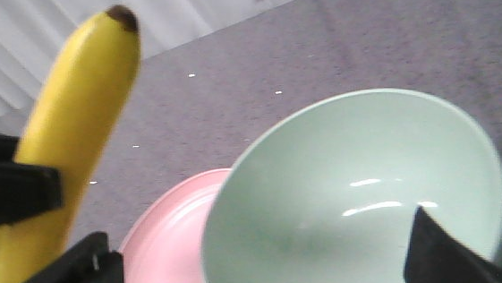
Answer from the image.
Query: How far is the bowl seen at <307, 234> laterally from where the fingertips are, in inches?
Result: From here, 1.6 in right.
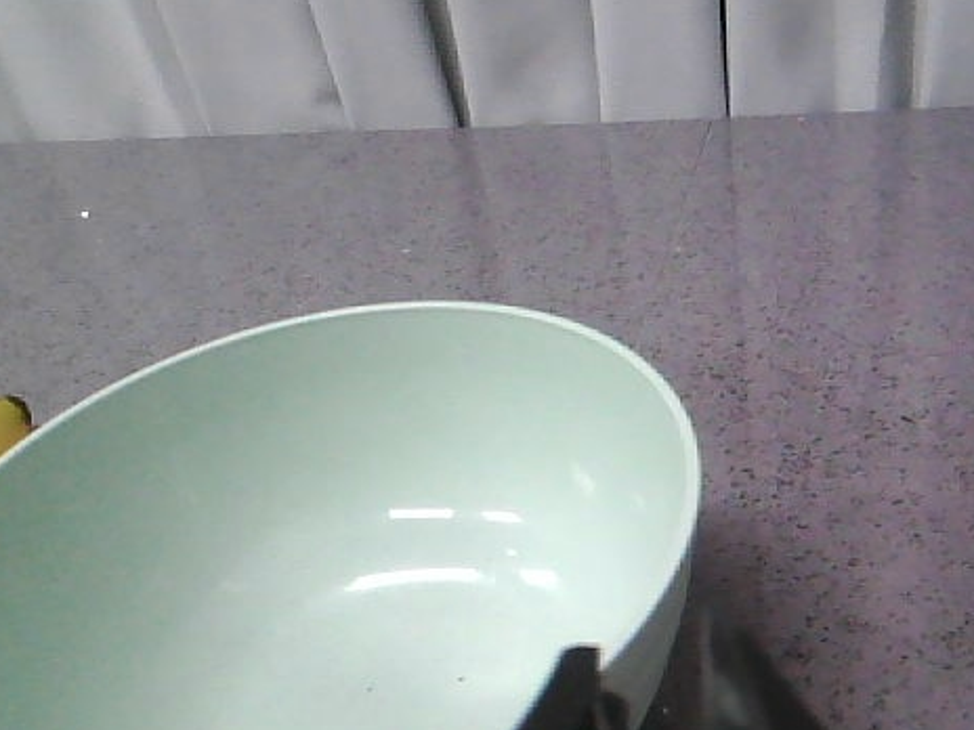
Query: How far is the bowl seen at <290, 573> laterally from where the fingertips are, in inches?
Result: From here, 4.7 in left.
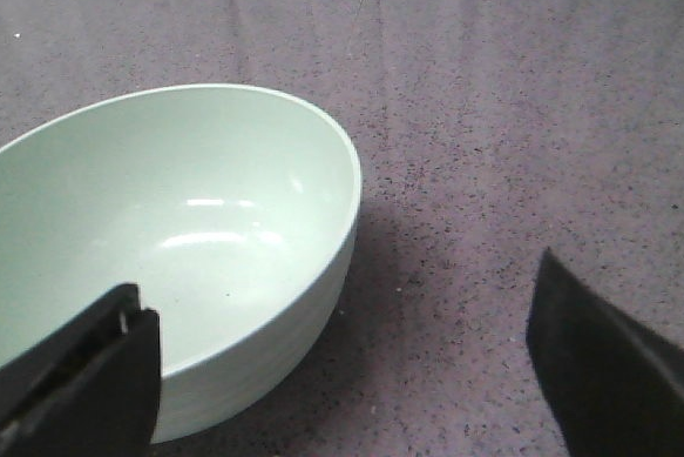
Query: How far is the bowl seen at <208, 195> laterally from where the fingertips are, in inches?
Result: From here, 3.1 in left.
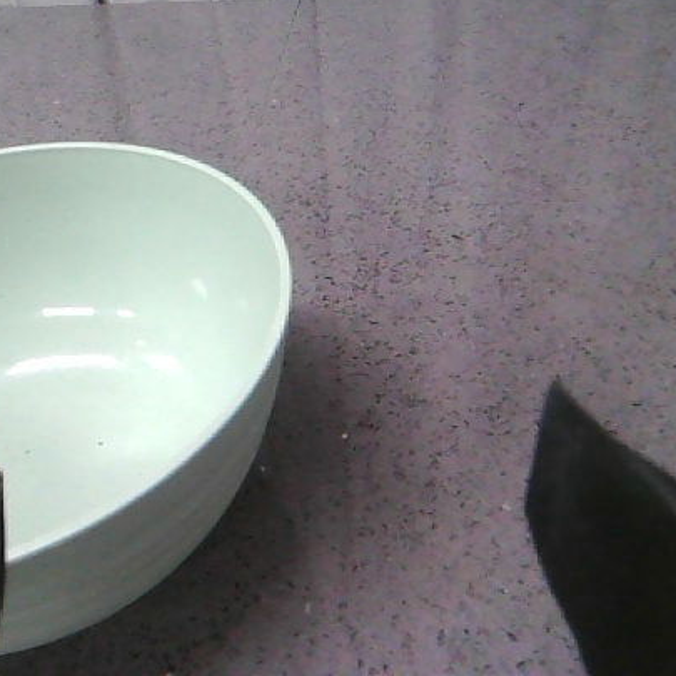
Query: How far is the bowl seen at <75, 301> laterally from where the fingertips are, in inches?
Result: From here, 3.0 in left.
